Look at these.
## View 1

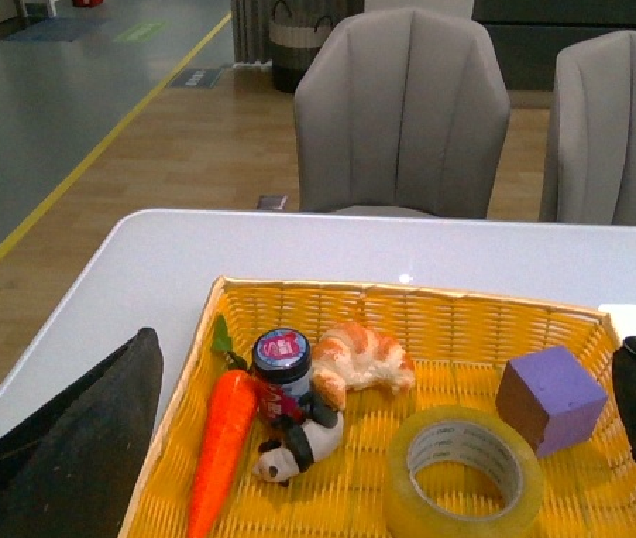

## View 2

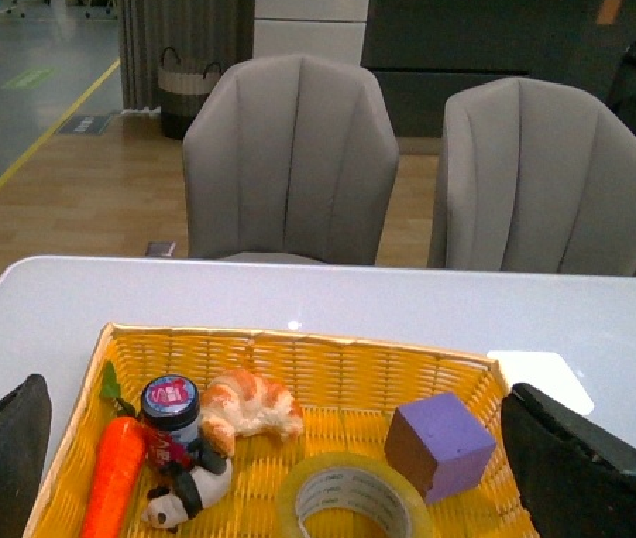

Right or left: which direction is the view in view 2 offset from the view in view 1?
right
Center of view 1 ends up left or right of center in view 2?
left
